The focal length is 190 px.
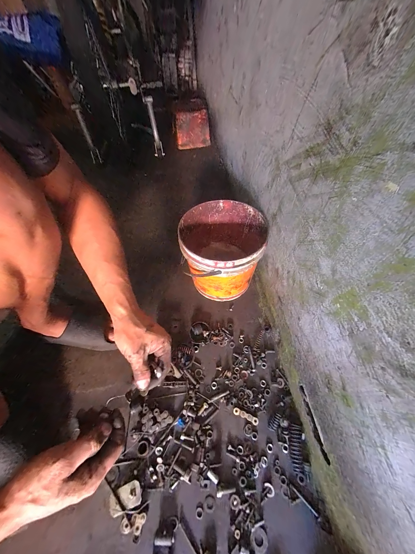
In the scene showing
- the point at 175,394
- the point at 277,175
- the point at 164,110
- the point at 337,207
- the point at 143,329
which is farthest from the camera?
the point at 164,110

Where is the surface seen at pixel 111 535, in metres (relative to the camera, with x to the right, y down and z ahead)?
(-0.151, 0.405, 0.296)

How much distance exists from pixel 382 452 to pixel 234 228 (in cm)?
46.2

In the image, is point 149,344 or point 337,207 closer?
point 337,207

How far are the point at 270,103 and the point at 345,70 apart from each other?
204mm

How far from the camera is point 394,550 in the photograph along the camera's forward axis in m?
0.191

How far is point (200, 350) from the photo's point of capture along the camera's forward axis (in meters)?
0.443

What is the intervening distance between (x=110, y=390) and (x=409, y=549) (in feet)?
1.518

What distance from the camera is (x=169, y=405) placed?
1.270 feet

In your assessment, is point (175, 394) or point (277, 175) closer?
point (277, 175)

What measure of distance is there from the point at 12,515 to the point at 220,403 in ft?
0.965

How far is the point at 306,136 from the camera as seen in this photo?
0.253 meters

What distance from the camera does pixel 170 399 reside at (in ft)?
1.288

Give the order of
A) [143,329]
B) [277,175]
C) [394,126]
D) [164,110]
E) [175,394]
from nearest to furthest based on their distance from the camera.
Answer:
1. [394,126]
2. [143,329]
3. [277,175]
4. [175,394]
5. [164,110]

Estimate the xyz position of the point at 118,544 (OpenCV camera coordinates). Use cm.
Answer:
(-13.7, 41.2, 29.0)

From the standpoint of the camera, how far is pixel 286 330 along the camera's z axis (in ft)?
1.269

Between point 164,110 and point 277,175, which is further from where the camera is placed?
point 164,110

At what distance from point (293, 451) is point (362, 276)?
344 mm

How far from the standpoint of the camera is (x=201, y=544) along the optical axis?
282 millimetres

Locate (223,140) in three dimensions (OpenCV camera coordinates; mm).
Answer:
(76, -642, 888)

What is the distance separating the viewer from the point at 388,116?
0.152 metres

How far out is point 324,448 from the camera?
297 millimetres

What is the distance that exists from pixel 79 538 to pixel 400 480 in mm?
455
